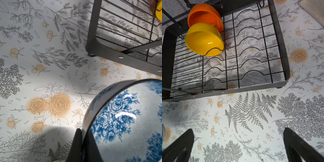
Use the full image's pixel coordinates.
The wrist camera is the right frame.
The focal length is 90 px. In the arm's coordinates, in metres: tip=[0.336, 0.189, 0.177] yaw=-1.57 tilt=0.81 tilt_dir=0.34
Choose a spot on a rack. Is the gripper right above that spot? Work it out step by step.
Rack: pixel (162, 63)
Going straight down, the gripper lands at: (259, 119)
Error right in the image ≈ -0.331 m
Error up in the image ≈ 0.175 m
Image right, in the arm's axes = (cos(yaw), sin(yaw)) = (cos(-1.57), sin(-1.57)) = (0.001, -1.000)
Image up, in the arm's axes = (-sin(yaw), cos(yaw)) = (1.000, 0.001)
Move = error right × image right + error up × image up = -0.331 × (0.001, -1.000) + 0.175 × (1.000, 0.001) = (0.175, 0.331) m
Target = tip + move = (0.336, 0.189) + (0.175, 0.331) = (0.511, 0.520) m
Distance to move = √(0.175² + 0.331²) = 0.374 m
Lined up (within 0.02 m)? 0.374 ≥ 0.02, so no
